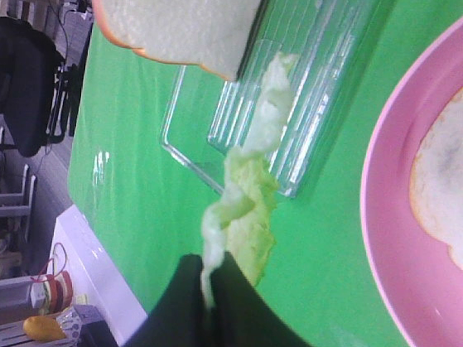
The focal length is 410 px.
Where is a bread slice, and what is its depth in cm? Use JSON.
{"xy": [202, 28], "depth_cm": 32.4}
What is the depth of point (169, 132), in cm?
37.8
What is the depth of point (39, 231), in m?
2.895
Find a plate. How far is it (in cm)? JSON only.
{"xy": [419, 281], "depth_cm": 22.3}
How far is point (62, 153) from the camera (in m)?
2.528
